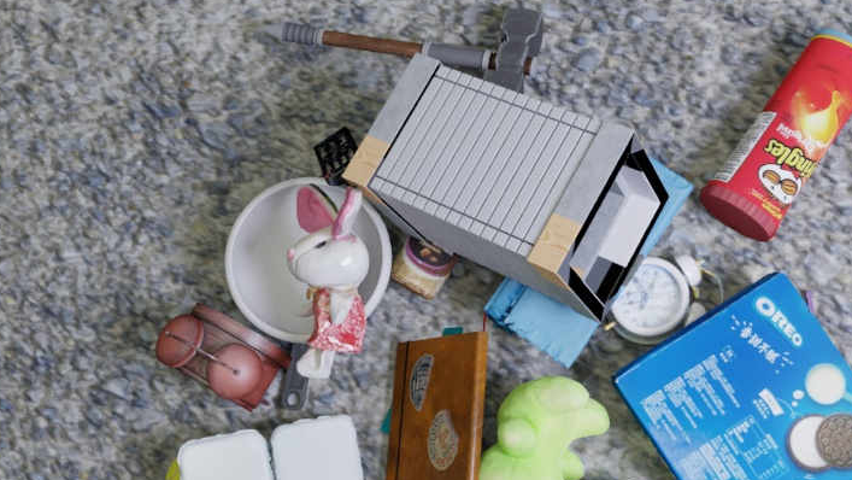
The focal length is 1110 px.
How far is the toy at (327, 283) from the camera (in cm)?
109.7
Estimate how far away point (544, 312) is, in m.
1.094
